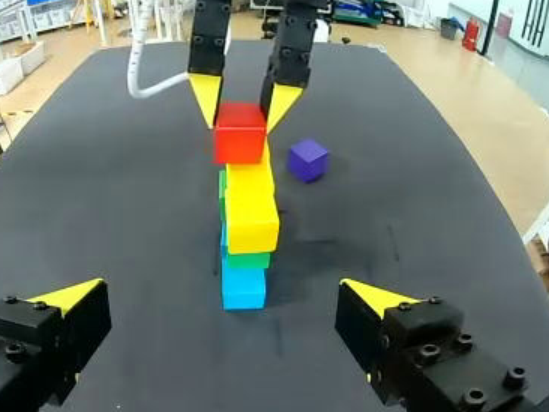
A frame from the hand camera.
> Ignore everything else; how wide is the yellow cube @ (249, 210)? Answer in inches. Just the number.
1.2
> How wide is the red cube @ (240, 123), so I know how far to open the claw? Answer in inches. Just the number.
1.3
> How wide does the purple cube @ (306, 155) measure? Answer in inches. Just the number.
1.6
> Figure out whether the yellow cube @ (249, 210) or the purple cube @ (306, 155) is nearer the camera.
yellow cube
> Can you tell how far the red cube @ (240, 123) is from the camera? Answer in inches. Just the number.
7.8
